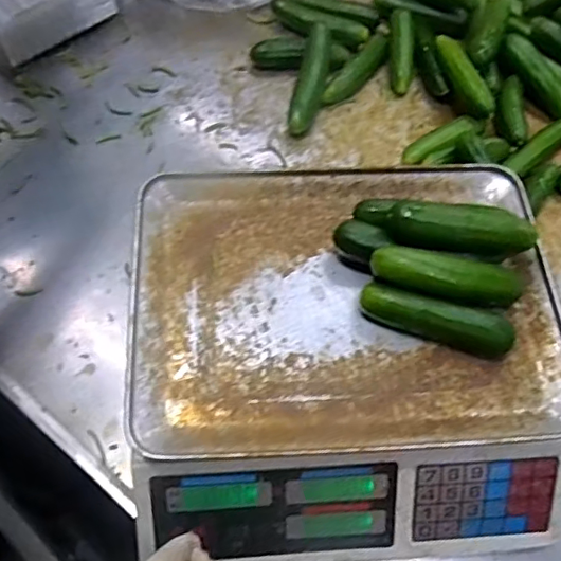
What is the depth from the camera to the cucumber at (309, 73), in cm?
69.8
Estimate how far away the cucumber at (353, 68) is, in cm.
73.8
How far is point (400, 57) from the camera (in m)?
0.727
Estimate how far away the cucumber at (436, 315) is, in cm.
45.0
